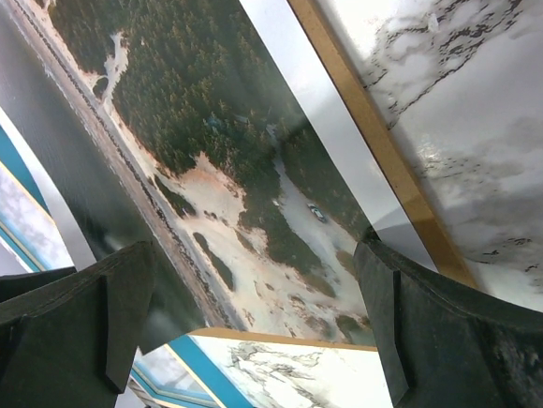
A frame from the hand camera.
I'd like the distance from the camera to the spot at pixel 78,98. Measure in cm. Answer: 21.9
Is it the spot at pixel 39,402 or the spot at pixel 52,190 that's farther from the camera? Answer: spot at pixel 52,190
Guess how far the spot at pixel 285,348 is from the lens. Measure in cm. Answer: 26.1
